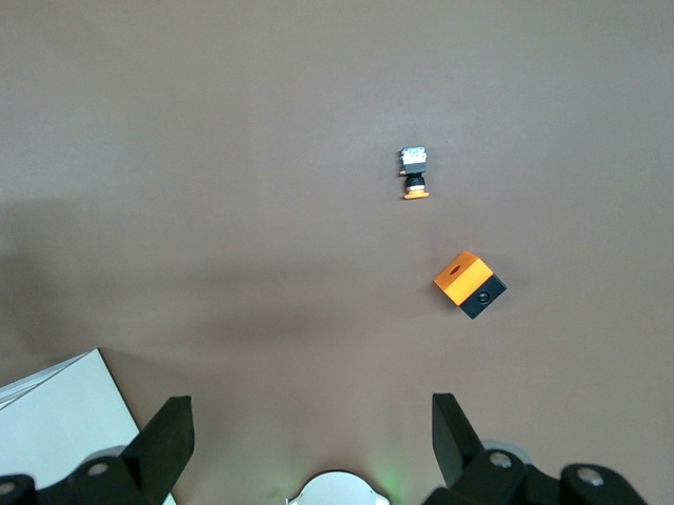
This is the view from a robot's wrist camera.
> Estimate how far from the lens the yellow-capped button at (414,172) is.
A: 466.4 centimetres B: 62.0 centimetres C: 238.0 centimetres D: 121.5 centimetres
B
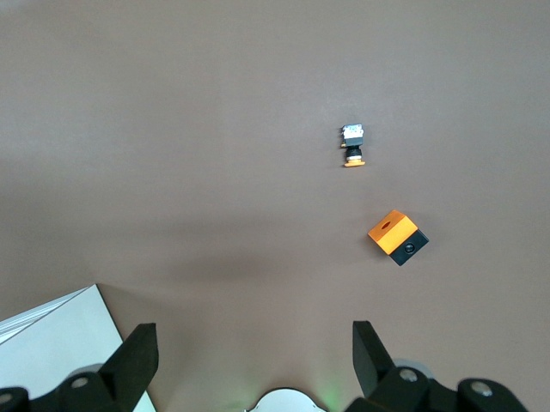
> Estimate how far from the lens the yellow-capped button at (351,144) is.
A: 111.2 centimetres B: 34.5 centimetres C: 61.9 centimetres D: 199.6 centimetres
C
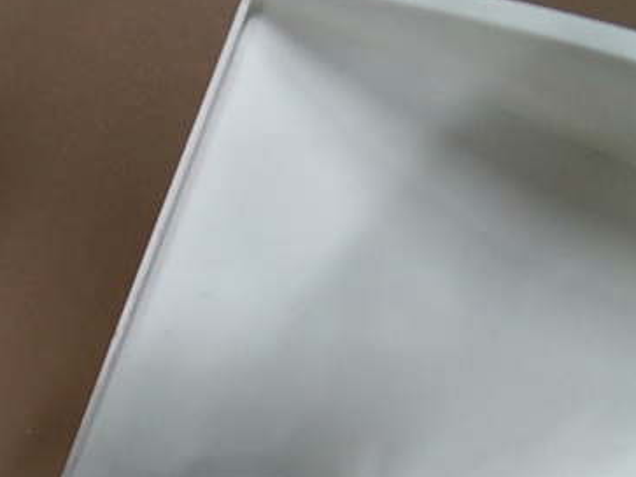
> Estimate how far from the lens point (330,197) is.
A: 5.7 centimetres B: 9.5 centimetres C: 15.9 centimetres D: 26.7 centimetres
C
